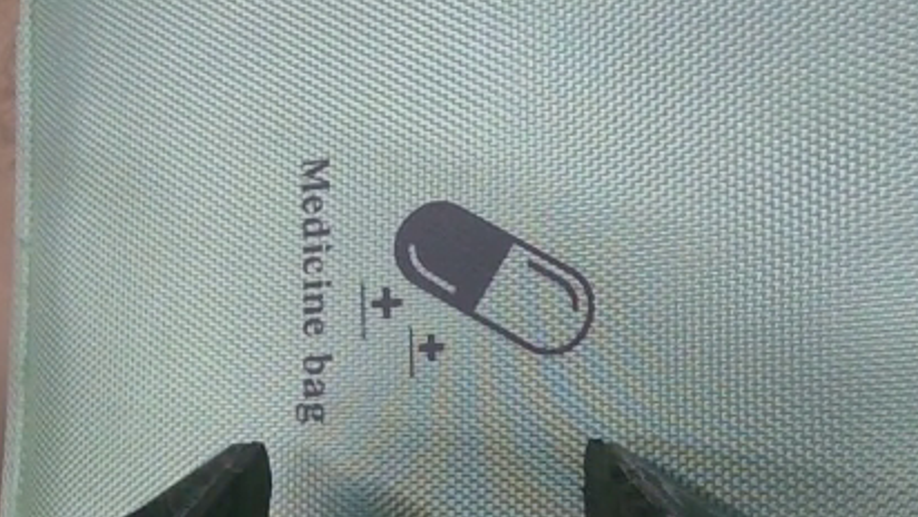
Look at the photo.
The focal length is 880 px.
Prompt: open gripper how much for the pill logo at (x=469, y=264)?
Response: The pill logo at (x=469, y=264): about 0.6 inches.

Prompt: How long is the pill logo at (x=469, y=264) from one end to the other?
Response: 1.6 inches.

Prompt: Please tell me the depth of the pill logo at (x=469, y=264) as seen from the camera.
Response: 6.4 inches or so.

